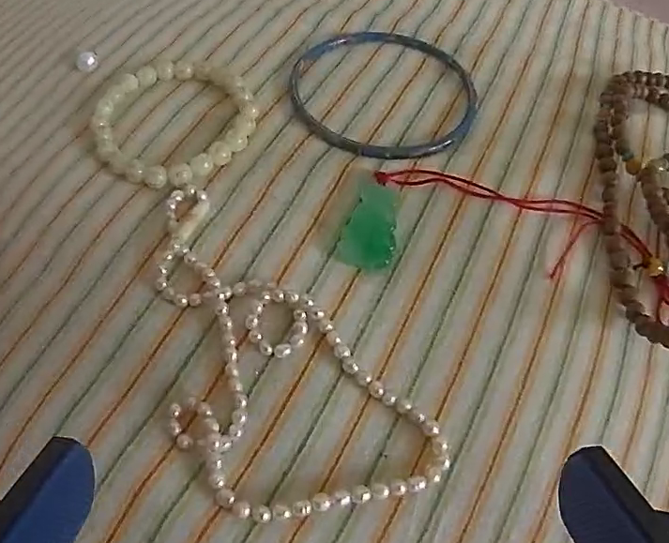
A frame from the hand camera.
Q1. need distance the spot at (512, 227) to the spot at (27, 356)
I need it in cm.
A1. 15.2 cm

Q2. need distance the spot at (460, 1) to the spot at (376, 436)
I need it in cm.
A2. 20.4 cm

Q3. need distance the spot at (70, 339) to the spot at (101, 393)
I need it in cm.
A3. 1.9 cm

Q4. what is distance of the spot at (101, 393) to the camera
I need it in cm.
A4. 14.4 cm

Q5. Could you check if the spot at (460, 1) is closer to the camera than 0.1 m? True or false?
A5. false

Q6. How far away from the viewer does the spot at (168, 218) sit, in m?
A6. 0.171 m

